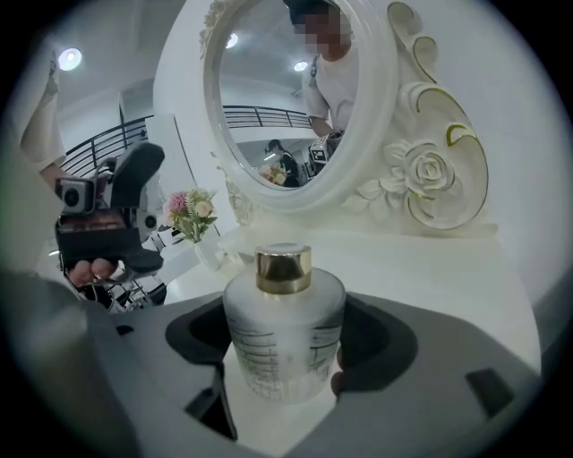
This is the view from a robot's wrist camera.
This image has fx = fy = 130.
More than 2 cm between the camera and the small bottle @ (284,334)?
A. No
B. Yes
B. Yes
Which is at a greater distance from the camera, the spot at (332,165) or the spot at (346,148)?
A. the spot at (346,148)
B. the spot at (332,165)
B. the spot at (332,165)
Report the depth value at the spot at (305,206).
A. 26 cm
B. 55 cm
A. 26 cm
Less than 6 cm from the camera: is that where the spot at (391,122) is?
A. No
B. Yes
A. No
